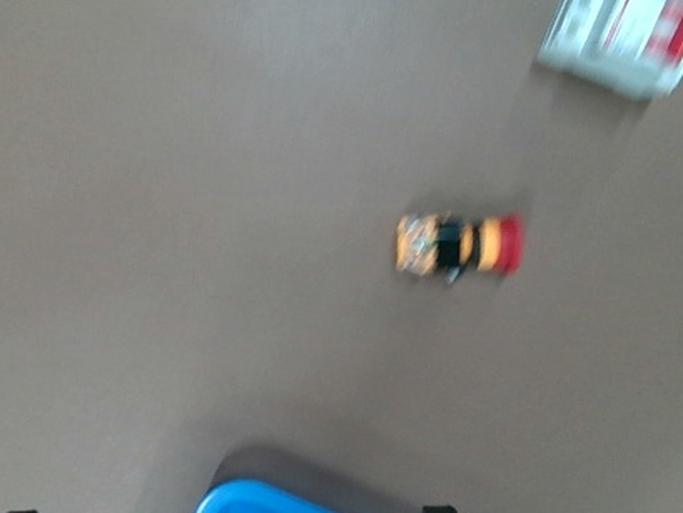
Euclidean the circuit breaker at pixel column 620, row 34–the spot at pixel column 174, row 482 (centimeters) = 40.9
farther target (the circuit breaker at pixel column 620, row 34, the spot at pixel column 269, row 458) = spot at pixel column 269, row 458
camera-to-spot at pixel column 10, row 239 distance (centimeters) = 43.5
